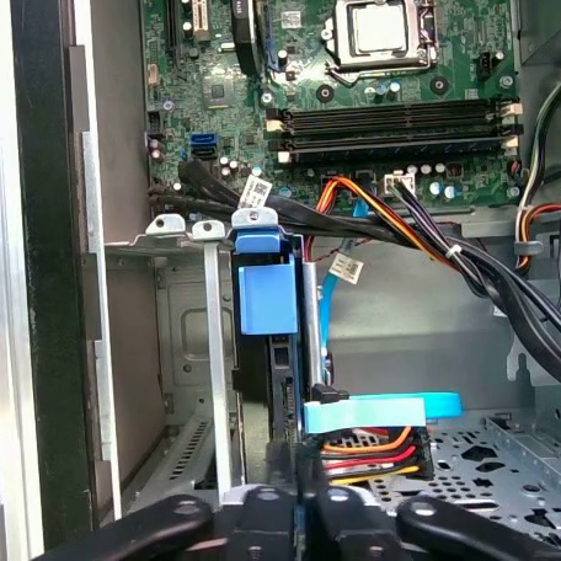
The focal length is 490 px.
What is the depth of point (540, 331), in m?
0.220
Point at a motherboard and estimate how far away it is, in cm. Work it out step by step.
Location: (292, 78)
Endpoints: (147, 89), (516, 89)
Apparent size = 516 - 147 = 369 px
Real size ≈ 24.5 cm
Depth = focal length * real size / apparent size = 490 * 24.5 / 369 = 32.5 cm
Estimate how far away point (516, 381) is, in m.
0.337
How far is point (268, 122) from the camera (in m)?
0.315
